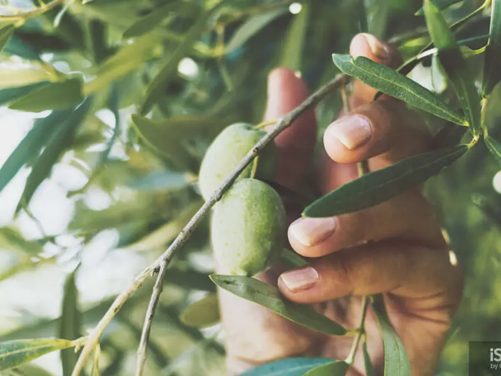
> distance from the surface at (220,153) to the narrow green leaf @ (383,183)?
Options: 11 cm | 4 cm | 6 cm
6 cm
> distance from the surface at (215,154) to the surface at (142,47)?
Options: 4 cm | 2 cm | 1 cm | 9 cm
9 cm
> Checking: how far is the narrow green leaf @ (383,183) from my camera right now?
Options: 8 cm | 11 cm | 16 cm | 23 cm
23 cm
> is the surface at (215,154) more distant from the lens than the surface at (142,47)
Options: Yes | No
No
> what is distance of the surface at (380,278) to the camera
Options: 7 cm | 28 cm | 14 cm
28 cm
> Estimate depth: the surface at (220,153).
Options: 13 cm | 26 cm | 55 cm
26 cm
